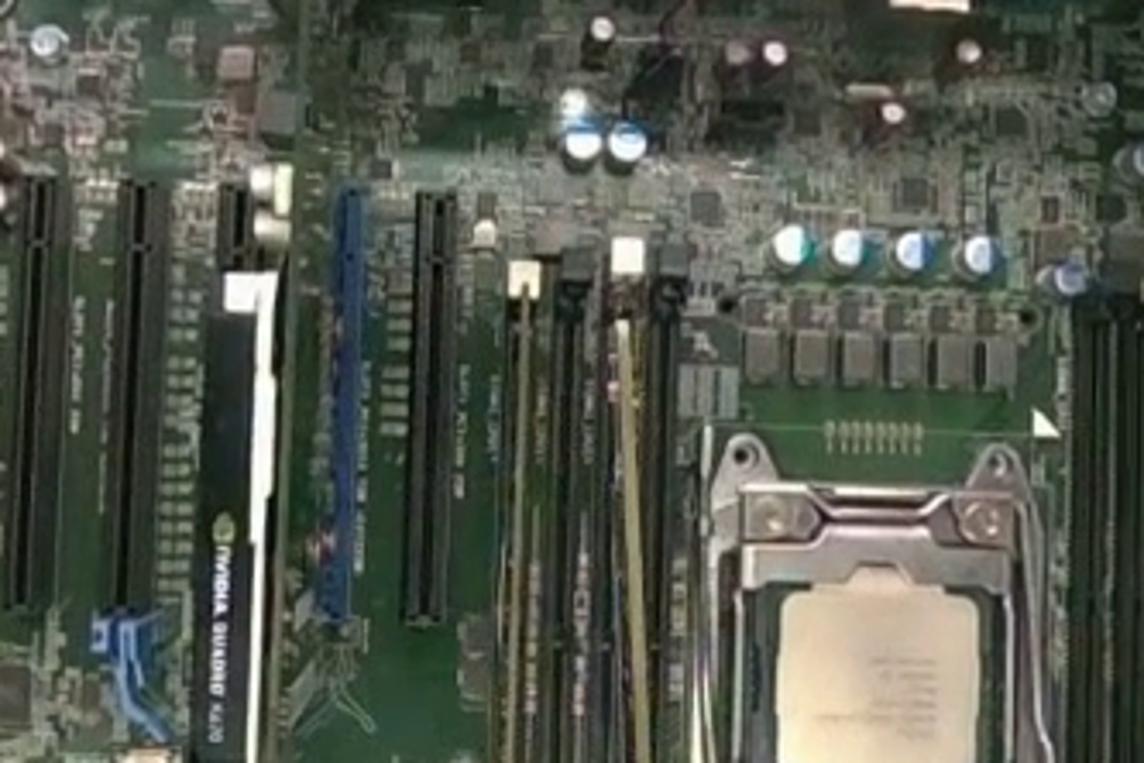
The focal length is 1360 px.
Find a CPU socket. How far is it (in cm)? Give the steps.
Position in the image: (877, 616)
Opposite edges: (704, 671), (1047, 683)
Apparent size = sqrt((1047 - 704)**2 + (683 - 671)**2) = 343 px
Actual size ~ 7.4 cm
Depth = focal length * actual size / apparent size = 1360 * 7.4 / 343 = 29.3 cm
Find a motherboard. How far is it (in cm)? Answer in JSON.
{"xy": [279, 376], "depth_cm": 21.9}
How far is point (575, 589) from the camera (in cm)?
28.8
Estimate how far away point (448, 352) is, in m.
0.286
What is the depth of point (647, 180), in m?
0.295
